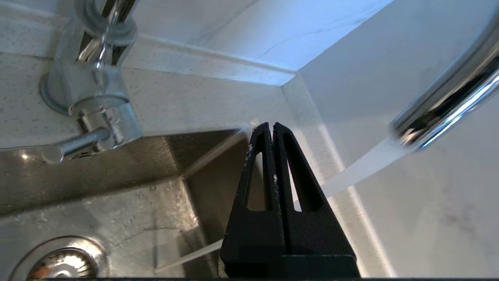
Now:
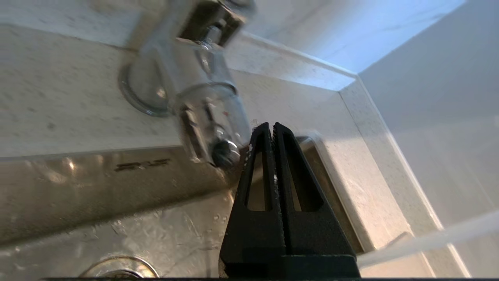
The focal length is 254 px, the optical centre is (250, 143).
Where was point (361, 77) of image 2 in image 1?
[301, 73]
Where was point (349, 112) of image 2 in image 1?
[289, 105]
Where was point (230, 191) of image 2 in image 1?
[180, 178]
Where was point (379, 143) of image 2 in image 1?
[313, 134]
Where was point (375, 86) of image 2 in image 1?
[311, 82]
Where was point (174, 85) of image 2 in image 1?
[72, 96]
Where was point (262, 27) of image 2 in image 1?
[180, 36]
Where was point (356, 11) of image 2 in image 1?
[272, 20]
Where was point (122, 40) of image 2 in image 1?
[42, 52]
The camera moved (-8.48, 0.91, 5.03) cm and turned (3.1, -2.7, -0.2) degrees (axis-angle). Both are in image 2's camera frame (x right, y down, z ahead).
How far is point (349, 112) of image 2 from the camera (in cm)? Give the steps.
Match in image 1: (289, 105)
Lens distortion: small
Corrected for the turn = (289, 105) rotated by (-3.1, 2.7, 0.2) degrees = (301, 119)
Disparity in x = 301 − 349 = -48 px
Pixels from centre = 301 − 250 = 51 px
Depth = (focal length × move right − pixels from centre × move ahead) / disparity = (254 × (-8.48) − 51 × 5.03) / (-48) = (-2153.92 − 256.53) / (-48) = -2410.45 / (-48) = 50.2 cm
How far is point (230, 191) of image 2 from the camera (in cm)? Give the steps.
Match in image 1: (180, 178)
Lens distortion: small
Corrected for the turn = (180, 178) rotated by (-3.1, 2.7, 0.2) degrees = (192, 191)
Disparity in x = 192 − 230 = -38 px
Pixels from centre = 192 − 250 = -58 px
Depth = (focal length × move right − pixels from centre × move ahead) / disparity = (254 × (-8.48) − (-58) × 5.03) / (-38) = (-2153.92 − (-291.74)) / (-38) = -1862.18 / (-38) = 49.0 cm
